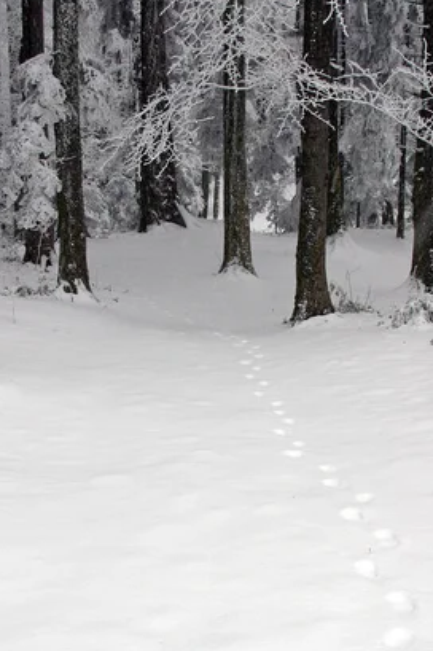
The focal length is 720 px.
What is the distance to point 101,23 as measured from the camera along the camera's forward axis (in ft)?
72.8

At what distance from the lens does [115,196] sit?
89.0 feet

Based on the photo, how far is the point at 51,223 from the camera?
14336 millimetres

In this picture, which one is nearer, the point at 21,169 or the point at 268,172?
the point at 21,169

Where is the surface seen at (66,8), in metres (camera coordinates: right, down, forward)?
(-2.21, -4.67, 10.95)

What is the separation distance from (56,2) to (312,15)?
379 cm

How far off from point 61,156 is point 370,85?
12.7 meters

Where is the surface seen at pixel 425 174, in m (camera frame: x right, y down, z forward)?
(3.57, -2.57, 12.42)

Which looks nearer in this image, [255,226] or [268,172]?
[268,172]

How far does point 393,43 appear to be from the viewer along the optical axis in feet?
66.4

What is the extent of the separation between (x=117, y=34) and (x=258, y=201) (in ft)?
37.4

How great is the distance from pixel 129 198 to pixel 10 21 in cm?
911

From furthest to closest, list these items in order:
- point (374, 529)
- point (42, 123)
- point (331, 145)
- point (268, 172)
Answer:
point (268, 172)
point (331, 145)
point (42, 123)
point (374, 529)

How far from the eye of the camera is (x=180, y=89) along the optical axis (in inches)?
427

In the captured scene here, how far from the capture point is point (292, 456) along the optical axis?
4.89 m

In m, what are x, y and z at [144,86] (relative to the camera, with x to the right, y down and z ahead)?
(-1.68, -5.54, 17.13)

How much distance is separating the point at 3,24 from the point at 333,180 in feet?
29.1

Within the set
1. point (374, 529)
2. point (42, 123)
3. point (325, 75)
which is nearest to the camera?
point (374, 529)

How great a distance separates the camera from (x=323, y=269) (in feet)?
34.6

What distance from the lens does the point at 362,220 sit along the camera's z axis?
33.6 m

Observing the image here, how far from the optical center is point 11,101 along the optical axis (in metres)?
18.6

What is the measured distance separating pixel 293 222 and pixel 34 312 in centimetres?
1809

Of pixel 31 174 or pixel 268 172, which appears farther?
pixel 268 172
